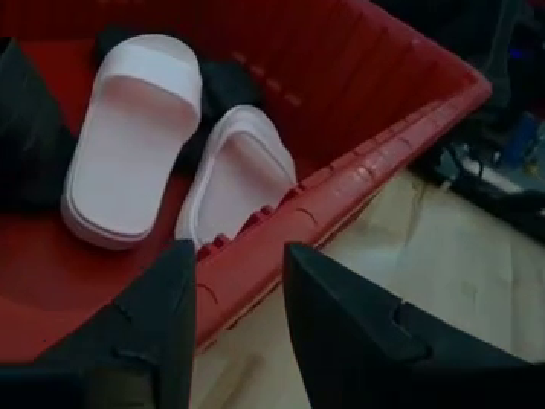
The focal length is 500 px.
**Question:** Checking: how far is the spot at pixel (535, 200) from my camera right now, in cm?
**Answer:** About 78.1 cm

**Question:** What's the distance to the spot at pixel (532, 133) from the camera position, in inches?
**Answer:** About 170.0 in

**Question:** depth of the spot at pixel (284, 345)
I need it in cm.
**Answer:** About 39.9 cm

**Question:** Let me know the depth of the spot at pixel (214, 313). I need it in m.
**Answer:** About 0.144 m

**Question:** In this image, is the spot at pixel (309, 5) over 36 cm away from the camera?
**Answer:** Yes

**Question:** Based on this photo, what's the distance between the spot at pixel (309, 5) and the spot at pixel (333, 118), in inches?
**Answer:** About 5.4 in

